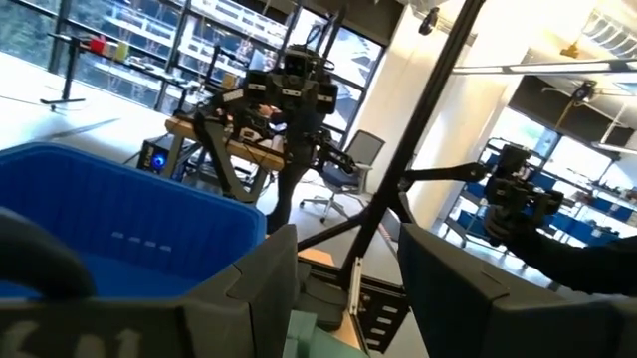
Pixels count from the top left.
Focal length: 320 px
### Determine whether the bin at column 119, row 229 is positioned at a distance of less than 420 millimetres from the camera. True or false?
False.

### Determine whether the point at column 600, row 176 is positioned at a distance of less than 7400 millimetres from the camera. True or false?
True.

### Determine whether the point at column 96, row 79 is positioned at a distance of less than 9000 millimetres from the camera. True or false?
True.

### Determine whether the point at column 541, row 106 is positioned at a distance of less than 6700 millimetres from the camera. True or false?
True.

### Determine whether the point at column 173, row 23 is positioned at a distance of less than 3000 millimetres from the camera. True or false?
False.

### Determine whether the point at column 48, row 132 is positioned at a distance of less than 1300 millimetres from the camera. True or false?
False.

